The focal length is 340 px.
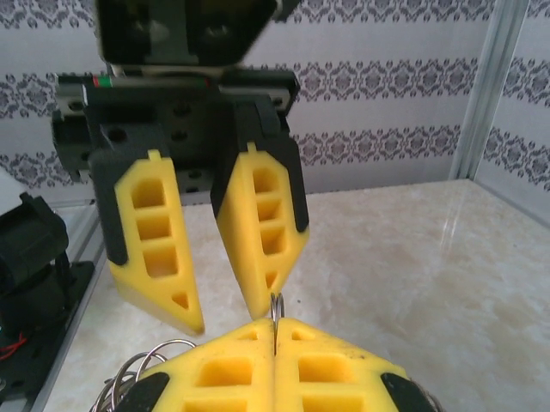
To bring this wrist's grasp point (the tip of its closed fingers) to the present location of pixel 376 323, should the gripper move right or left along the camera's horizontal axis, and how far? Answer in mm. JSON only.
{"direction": "right", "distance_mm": 117}

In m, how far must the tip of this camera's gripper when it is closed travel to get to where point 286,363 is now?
0.026

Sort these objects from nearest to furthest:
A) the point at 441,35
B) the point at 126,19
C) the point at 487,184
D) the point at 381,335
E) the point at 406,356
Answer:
the point at 126,19
the point at 406,356
the point at 381,335
the point at 441,35
the point at 487,184

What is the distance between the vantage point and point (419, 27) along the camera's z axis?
61.8cm

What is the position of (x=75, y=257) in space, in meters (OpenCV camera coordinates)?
(-0.301, 0.072, 0.505)

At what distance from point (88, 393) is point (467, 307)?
1.393ft

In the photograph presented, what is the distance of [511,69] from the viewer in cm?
64.4

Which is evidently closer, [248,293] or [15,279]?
[248,293]

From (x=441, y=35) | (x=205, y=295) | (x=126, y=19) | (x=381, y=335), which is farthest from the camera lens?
(x=441, y=35)

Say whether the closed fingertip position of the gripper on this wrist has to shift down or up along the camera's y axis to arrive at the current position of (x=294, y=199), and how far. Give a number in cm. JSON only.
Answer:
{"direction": "up", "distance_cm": 3.9}

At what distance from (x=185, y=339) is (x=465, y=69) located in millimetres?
708

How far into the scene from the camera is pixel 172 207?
0.383 feet

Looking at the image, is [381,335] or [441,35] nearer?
[381,335]

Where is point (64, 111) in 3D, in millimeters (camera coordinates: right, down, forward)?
(-78, -37, 124)

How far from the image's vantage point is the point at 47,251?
0.343 m

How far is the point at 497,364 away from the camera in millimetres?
341

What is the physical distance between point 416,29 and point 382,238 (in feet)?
1.303

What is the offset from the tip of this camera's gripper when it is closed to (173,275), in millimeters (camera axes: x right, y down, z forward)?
(-36, -13, 23)

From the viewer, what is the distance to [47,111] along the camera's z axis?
57.5cm

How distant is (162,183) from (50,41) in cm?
57.9

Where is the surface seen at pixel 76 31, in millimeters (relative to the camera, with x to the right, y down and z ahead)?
(-314, -282, 527)

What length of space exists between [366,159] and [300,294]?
0.406 m

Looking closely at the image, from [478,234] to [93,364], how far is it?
1.855 feet

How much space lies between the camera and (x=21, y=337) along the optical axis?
0.358m

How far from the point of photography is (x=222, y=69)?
13.2 centimetres

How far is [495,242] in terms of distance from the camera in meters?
0.522

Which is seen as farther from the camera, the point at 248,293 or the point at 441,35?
the point at 441,35
